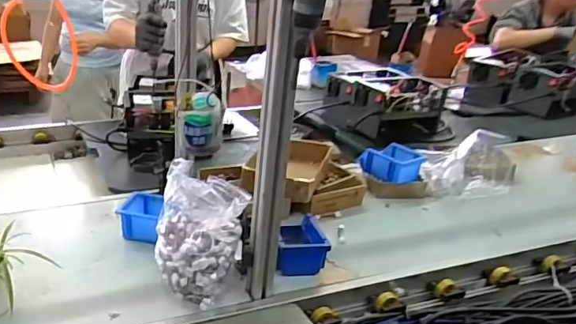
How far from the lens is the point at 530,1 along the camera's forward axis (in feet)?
8.455

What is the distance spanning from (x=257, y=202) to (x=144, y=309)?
0.930 feet

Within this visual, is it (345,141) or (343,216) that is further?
(345,141)

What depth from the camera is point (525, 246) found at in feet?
4.122

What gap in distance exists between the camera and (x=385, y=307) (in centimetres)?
101.2

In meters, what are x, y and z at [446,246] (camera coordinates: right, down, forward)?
(0.351, 0.200, 1.232)

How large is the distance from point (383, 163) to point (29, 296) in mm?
943

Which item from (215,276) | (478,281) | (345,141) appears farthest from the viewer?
(345,141)

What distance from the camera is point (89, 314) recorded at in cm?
84.1

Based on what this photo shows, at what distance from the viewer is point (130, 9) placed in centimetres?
160.6

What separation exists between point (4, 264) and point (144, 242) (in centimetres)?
32.9

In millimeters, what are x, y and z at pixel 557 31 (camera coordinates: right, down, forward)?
(1061, -507, 2389)

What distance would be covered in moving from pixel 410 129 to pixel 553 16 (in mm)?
1124

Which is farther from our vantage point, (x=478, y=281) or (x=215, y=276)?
(x=478, y=281)

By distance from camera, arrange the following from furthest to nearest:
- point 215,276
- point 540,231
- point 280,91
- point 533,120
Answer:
point 533,120 > point 540,231 > point 215,276 > point 280,91

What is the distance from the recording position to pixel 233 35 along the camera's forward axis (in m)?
1.864

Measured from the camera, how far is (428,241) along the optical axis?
124.0 cm

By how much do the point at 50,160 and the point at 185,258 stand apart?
1.004m

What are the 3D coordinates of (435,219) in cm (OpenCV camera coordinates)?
(34.9, 14.6, 131.8)

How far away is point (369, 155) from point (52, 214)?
2.781 feet

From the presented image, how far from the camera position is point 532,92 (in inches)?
84.72

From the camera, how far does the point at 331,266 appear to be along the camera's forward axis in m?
1.077
